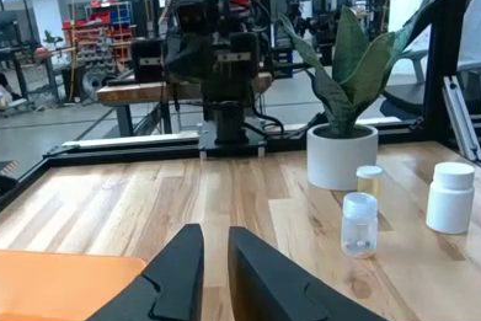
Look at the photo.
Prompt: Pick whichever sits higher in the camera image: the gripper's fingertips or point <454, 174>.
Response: point <454, 174>

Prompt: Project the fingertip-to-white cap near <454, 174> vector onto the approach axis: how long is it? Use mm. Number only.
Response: 291

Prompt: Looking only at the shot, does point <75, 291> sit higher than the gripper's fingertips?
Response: no

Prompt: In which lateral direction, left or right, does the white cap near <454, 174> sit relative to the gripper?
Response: right

